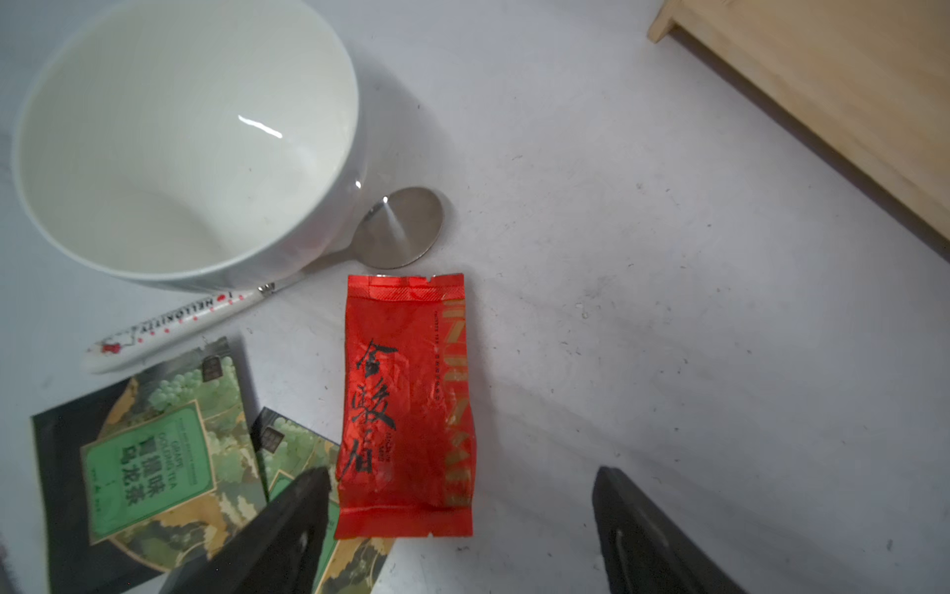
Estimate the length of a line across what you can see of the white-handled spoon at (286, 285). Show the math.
Real size ≈ 16.1 cm
Endpoints: (136, 361), (442, 207)
Apparent size = √((442 − 136)² + (361 − 207)²) = 343 px
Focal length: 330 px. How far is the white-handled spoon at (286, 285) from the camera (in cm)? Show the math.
Distance from the camera = focal length × real size / apparent size = 330 × 16.1 / 343 = 15.5 cm
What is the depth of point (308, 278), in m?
0.170
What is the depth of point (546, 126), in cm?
19.7
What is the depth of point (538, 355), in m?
0.163
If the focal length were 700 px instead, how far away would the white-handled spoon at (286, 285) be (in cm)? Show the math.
Distance from the camera = focal length × real size / apparent size = 700 × 16.1 / 343 = 32.9 cm
